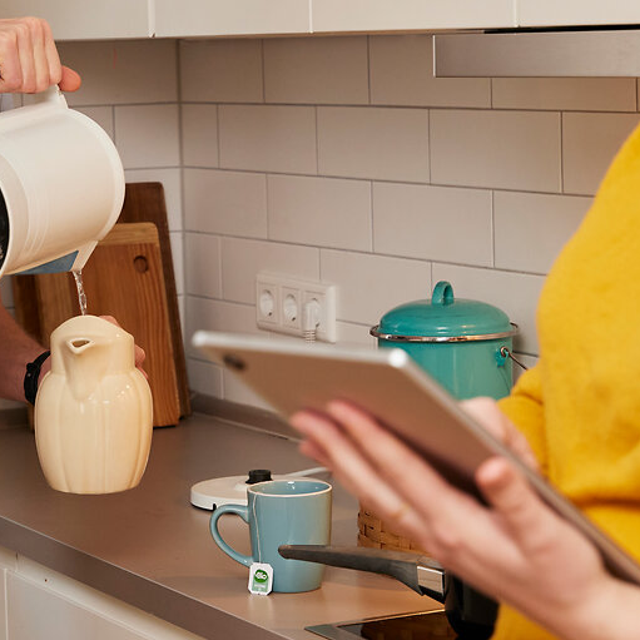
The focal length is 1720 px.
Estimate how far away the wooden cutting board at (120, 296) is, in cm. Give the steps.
Endpoints: (117, 222), (154, 426)
Real size ~ 33.2 cm
Size in the image = sqrt((154 - 117)**2 + (426 - 222)**2) = 207 px
Depth = focal length * real size / size in the image = 1720 * 33.2 / 207 = 275.9 cm
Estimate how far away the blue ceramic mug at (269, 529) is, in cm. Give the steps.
Endpoints: (209, 530), (330, 530)
Real size ~ 12.8 cm
Size in the image = 330 - 209 = 121 px
Depth = focal length * real size / size in the image = 1720 * 12.8 / 121 = 182.0 cm
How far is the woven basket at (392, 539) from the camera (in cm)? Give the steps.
Endpoints: (358, 510), (422, 554)
Real size ~ 9.0 cm
Size in the image = sqrt((422 - 358)**2 + (554 - 510)**2) = 78 px
Depth = focal length * real size / size in the image = 1720 * 9.0 / 78 = 198.5 cm
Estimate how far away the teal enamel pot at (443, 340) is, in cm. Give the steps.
Endpoints: (388, 310), (509, 392)
Real size ~ 17.7 cm
Size in the image = sqrt((509 - 388)**2 + (392 - 310)**2) = 146 px
Depth = focal length * real size / size in the image = 1720 * 17.7 / 146 = 208.5 cm
